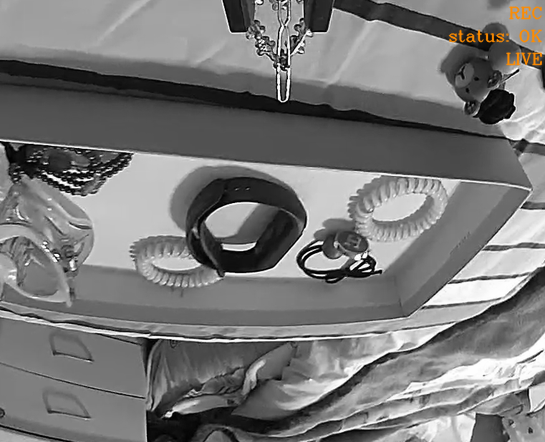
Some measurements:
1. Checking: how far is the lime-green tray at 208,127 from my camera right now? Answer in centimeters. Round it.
16 centimeters
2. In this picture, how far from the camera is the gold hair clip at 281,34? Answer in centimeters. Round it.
13 centimeters
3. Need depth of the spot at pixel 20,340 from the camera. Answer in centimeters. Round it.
83 centimeters
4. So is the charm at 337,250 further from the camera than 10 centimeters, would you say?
yes
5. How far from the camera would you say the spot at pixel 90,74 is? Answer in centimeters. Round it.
15 centimeters
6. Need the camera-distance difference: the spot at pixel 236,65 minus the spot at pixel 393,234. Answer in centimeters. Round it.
-9 centimeters
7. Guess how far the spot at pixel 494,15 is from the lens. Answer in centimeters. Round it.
15 centimeters
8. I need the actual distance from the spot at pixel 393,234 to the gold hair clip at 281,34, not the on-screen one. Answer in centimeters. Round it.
15 centimeters
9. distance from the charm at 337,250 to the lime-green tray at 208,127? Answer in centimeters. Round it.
12 centimeters
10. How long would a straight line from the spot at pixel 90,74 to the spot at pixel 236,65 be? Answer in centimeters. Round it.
6 centimeters
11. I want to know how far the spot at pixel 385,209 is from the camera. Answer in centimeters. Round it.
24 centimeters
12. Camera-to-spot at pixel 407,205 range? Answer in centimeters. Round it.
24 centimeters
